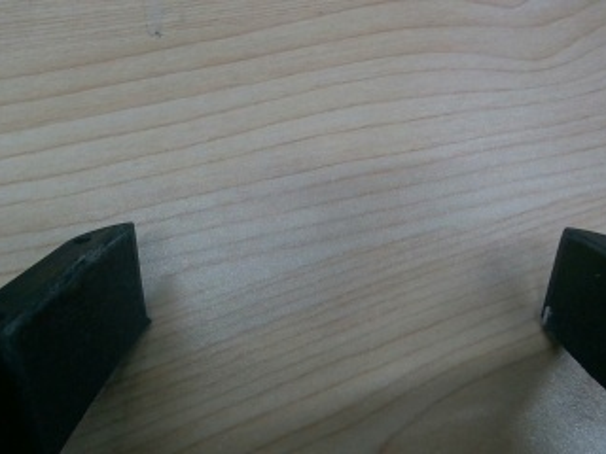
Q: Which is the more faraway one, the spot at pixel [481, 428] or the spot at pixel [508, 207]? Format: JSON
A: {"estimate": "spot at pixel [508, 207]"}
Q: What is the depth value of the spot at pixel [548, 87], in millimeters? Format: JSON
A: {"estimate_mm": 128}
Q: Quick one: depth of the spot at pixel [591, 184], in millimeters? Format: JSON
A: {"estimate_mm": 114}
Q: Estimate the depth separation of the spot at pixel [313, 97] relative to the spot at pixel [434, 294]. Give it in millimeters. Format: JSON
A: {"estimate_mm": 25}
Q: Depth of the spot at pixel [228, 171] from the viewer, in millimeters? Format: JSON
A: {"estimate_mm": 114}
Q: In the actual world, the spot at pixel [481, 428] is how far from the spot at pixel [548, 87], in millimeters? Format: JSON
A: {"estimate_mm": 103}
